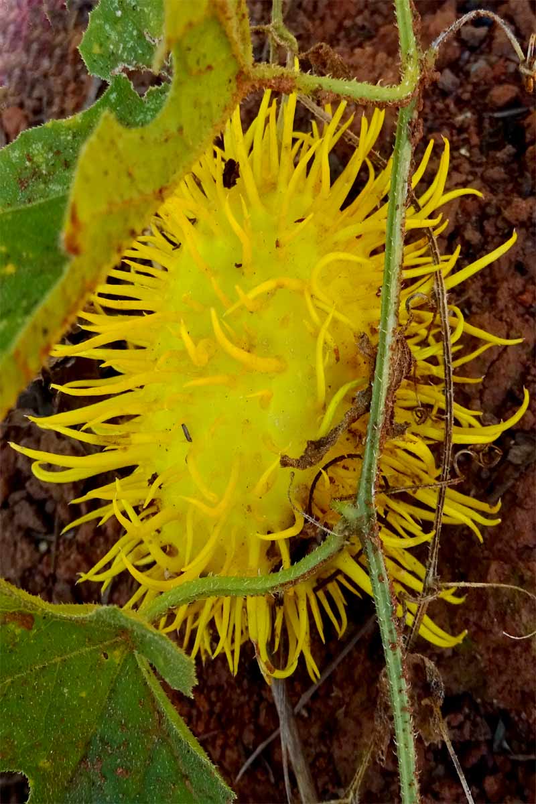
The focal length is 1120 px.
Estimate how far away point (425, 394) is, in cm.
13.7
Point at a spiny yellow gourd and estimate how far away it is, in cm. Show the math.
Pixel: (269, 385)
Endpoints: (228, 662), (293, 96)
Span in the image = √((293 - 228)² + (662 - 96)²) = 570 px
Actual span ≈ 6.5 cm
Depth = focal length × actual span / span in the image = 1120 × 6.5 / 570 = 12.8 cm
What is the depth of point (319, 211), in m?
0.129
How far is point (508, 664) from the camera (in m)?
0.151
